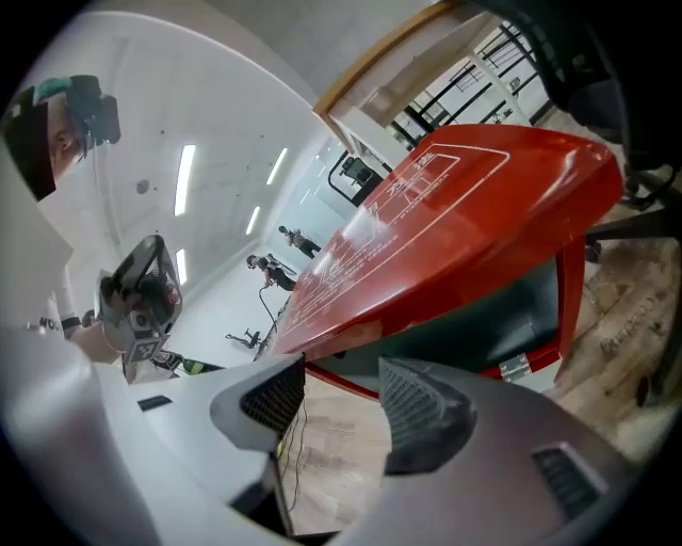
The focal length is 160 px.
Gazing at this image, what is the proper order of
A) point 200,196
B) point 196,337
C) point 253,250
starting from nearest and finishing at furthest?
1. point 200,196
2. point 196,337
3. point 253,250

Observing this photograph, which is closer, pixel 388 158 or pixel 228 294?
pixel 388 158

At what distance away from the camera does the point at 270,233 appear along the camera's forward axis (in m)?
6.196

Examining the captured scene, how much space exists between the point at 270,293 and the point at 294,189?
12.952ft

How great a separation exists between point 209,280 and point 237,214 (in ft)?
8.343

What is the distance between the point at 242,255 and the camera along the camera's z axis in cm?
582.1

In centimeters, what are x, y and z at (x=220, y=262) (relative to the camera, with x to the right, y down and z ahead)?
(-414.8, -44.6, 480.1)

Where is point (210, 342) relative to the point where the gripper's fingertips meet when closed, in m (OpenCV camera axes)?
(-3.786, 1.907, 3.648)

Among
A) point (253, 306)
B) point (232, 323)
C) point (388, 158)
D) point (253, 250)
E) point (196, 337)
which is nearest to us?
point (388, 158)

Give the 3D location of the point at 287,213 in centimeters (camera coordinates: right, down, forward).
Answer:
(-202.5, -236.2, 574.9)

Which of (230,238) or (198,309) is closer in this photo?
(198,309)

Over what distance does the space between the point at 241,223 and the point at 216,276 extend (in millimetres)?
2296

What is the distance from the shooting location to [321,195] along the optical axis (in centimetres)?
529.4

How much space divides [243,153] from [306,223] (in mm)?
3167

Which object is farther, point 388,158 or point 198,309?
point 198,309

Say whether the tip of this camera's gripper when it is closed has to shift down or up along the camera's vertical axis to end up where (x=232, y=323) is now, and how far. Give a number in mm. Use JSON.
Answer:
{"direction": "down", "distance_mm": 1464}

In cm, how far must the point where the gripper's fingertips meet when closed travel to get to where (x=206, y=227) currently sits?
580.6

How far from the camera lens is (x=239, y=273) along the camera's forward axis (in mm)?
5525

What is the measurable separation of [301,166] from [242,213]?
2.787 meters

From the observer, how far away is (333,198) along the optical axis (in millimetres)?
5293

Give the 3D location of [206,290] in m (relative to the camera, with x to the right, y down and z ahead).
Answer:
(-4.509, 0.498, 4.493)

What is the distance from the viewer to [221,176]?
322.3 cm

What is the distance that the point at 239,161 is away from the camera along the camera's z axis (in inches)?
134.38

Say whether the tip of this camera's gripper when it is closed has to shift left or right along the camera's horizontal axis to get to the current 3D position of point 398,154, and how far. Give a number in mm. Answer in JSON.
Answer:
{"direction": "right", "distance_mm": 138}

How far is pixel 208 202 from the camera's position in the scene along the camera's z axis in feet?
11.164

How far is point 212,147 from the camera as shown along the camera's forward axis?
233.6cm

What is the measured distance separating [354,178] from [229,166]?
3274 millimetres
